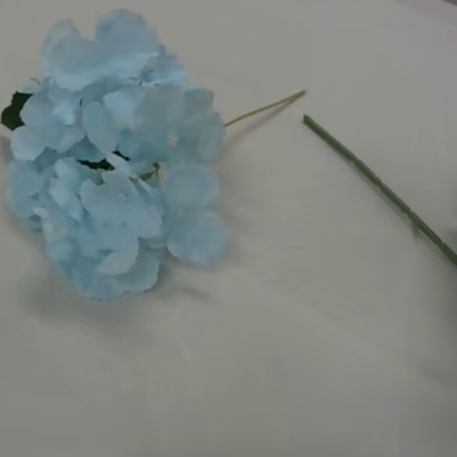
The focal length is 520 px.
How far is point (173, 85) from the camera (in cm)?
28.8
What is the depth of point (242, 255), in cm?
37.0
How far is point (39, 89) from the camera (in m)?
0.326
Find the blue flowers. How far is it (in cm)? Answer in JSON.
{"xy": [113, 173], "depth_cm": 28.1}
